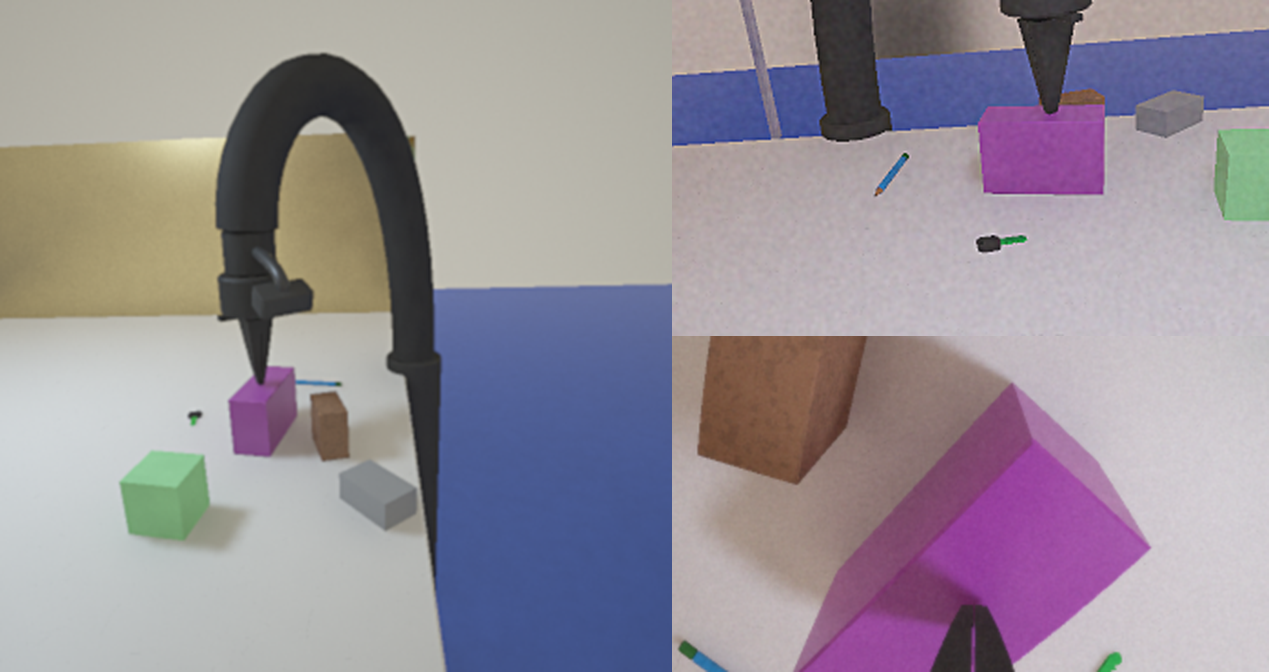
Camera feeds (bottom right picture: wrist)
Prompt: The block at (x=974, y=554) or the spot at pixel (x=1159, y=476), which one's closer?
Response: block at (x=974, y=554)

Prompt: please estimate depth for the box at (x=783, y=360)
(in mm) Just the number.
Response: 121

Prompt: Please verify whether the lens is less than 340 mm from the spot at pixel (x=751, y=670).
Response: yes

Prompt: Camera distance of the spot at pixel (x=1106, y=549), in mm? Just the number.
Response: 130

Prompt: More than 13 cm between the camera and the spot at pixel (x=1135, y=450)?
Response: yes

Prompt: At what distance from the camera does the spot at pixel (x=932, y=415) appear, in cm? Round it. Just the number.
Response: 19

